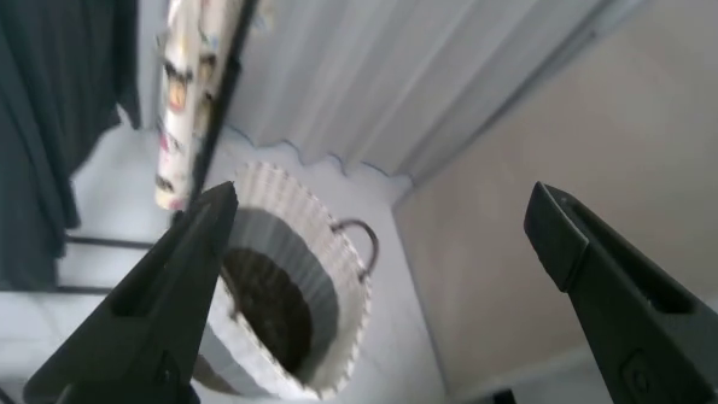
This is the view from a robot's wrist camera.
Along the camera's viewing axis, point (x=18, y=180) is 57.4 cm out.
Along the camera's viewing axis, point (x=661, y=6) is 98.2 cm out.
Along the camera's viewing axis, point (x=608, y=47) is 107.5 cm out.
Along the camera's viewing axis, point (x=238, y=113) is 140.5 cm out.
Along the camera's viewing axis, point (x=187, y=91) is 42.6 cm out.
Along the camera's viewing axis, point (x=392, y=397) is 124.1 cm out.
